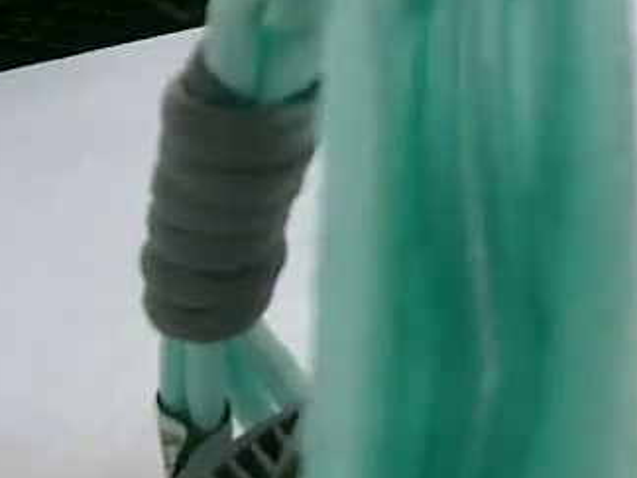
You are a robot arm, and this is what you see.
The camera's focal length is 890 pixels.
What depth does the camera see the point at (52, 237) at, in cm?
32.5 cm, roughly.
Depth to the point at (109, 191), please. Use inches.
The camera is 13.3 in from the point at (109, 191).
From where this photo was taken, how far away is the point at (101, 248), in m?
Around 0.317 m.
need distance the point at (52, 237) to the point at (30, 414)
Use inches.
Straight line: 3.1 in.
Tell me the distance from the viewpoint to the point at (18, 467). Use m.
It's 0.255 m away.
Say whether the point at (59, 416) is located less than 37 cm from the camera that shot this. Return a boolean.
True
